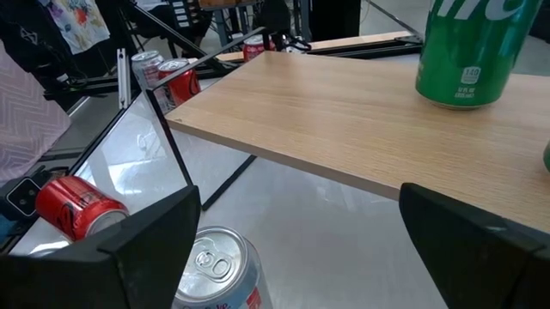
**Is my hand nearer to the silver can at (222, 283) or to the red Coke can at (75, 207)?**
The silver can.

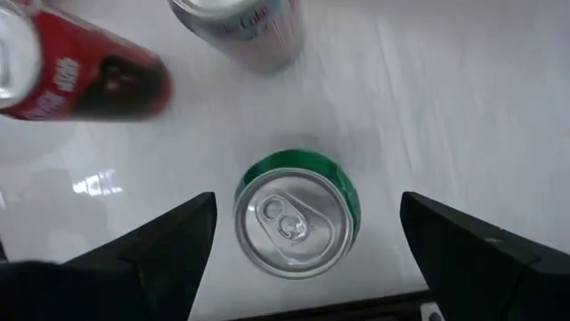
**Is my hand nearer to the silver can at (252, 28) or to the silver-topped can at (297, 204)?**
The silver-topped can.

